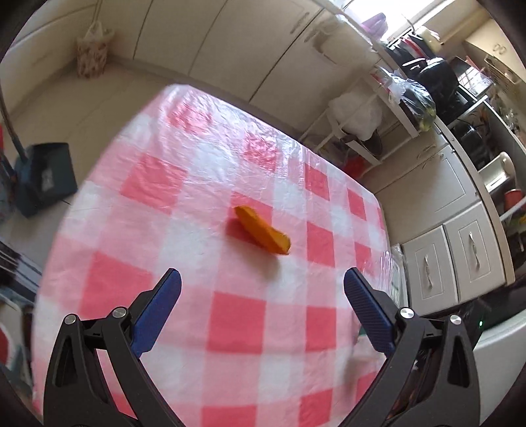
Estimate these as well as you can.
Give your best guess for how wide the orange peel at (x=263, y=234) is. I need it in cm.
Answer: around 2.2 centimeters
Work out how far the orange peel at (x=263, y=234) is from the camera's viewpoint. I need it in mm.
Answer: around 200 millimeters
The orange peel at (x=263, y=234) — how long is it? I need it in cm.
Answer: around 7.2 centimeters
